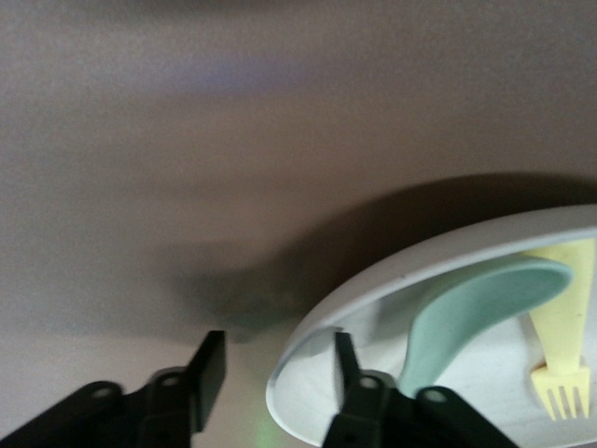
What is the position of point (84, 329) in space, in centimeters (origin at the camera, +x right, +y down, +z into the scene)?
(-9.3, 4.4, 15.3)

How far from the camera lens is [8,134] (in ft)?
0.298

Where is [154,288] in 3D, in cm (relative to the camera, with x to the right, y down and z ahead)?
(-5.5, 2.3, 13.6)

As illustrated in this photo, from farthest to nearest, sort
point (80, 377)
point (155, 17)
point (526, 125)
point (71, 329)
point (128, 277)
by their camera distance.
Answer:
1. point (80, 377)
2. point (71, 329)
3. point (128, 277)
4. point (526, 125)
5. point (155, 17)

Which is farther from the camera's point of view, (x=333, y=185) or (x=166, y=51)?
(x=333, y=185)

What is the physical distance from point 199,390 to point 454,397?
3.25 inches

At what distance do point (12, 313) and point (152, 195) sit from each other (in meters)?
0.092

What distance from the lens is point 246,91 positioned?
0.281 ft

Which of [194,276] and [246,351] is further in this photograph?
[246,351]

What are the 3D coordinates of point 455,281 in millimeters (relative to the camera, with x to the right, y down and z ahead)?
(49, 17, 114)

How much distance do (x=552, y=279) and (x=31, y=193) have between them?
155 millimetres

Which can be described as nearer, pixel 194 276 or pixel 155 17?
pixel 155 17

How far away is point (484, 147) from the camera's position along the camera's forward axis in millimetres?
99

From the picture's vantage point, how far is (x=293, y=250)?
124 mm

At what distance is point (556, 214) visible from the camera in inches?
3.81

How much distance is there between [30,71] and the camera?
0.080 metres

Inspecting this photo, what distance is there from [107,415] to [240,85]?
0.098 m

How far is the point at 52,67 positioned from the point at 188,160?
0.035 m

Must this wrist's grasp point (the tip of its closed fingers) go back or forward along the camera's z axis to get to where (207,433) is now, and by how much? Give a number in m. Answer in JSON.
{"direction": "forward", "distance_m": 0.084}

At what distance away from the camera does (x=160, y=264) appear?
0.126 metres

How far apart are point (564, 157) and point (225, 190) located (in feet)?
0.320

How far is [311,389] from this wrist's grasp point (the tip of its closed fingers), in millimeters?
23

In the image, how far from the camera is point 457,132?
0.095 meters

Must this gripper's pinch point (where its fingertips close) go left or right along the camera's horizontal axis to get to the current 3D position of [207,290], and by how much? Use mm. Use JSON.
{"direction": "left", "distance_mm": 25}

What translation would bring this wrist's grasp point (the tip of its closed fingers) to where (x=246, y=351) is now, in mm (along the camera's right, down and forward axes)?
(-15, -4, 6)

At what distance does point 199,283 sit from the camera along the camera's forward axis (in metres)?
0.134

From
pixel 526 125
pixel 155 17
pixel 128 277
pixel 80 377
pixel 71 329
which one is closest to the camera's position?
pixel 155 17
